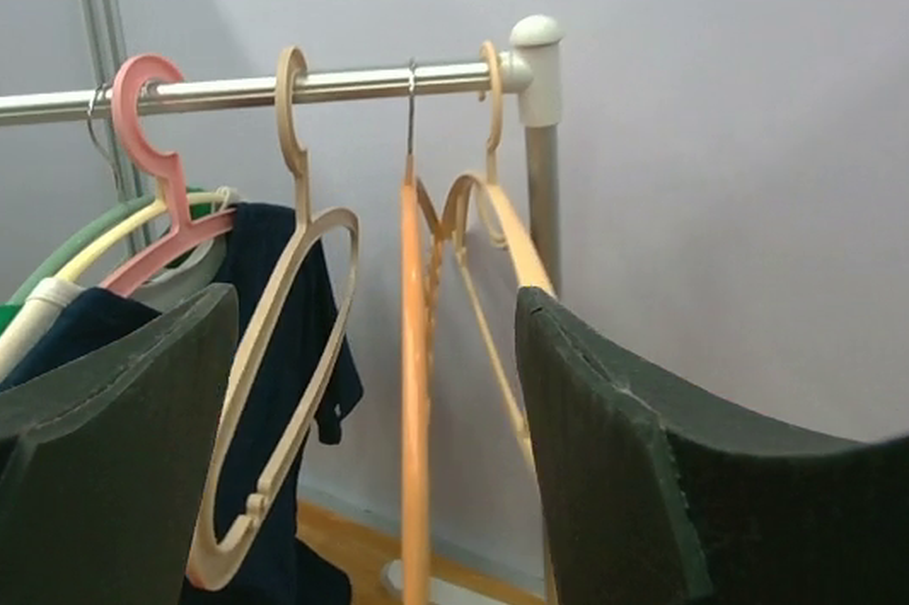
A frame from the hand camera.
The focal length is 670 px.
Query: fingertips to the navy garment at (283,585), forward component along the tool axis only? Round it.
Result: about 1 in
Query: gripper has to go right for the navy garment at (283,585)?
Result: no
